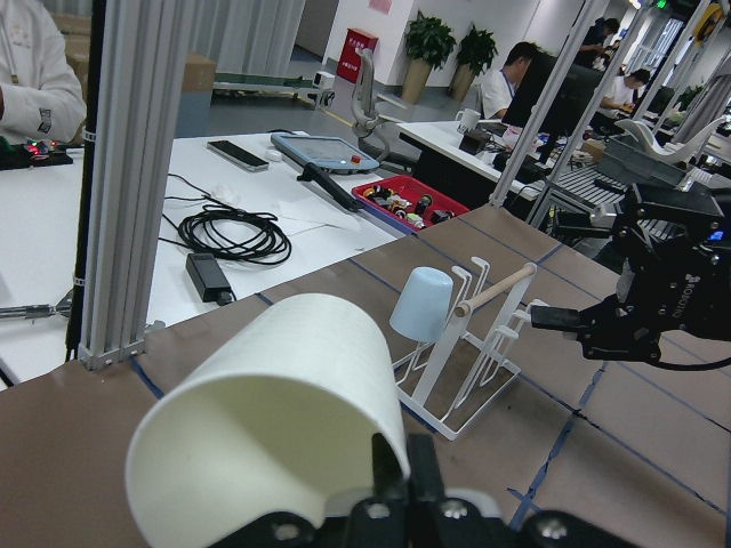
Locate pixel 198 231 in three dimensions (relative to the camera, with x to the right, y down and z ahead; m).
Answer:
(-0.337, -0.090, 1.051)

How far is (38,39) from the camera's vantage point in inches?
52.79

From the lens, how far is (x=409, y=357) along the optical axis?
0.802 m

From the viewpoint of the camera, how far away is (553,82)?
52.93 inches

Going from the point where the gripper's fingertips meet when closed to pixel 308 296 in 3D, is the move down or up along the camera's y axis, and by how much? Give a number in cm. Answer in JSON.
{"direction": "up", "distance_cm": 5.0}

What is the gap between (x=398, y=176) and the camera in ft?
5.278

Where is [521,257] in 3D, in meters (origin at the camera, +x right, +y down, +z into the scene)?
(0.376, -0.047, 1.303)

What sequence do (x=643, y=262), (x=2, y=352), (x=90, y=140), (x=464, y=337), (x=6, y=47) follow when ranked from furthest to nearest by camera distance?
(x=6, y=47), (x=464, y=337), (x=2, y=352), (x=90, y=140), (x=643, y=262)

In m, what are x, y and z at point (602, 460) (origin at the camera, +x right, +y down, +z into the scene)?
(0.334, 0.263, 0.756)

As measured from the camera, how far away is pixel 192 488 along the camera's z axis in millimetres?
165

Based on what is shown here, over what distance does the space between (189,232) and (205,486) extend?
0.918 meters

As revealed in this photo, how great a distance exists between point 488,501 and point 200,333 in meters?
0.597

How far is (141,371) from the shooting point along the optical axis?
2.007 ft

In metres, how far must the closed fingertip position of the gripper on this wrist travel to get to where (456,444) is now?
0.561

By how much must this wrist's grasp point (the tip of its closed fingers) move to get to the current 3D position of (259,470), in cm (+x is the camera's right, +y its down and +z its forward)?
(-5.1, 1.1, 2.6)

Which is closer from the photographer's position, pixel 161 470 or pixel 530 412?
pixel 161 470

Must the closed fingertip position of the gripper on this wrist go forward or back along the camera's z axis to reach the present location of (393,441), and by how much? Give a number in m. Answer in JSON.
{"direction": "back", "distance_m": 0.023}

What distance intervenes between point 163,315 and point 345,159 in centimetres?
91.3

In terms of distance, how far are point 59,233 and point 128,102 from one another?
57.4 cm

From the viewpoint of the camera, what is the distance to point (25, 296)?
0.760 m

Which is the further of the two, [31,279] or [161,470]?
[31,279]

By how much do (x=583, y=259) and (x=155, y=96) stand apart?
1.229 metres

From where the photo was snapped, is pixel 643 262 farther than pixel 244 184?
No

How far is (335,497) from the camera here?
7.14 inches

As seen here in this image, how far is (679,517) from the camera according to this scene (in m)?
0.708

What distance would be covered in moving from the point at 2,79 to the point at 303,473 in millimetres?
1447

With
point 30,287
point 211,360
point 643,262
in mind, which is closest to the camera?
point 211,360
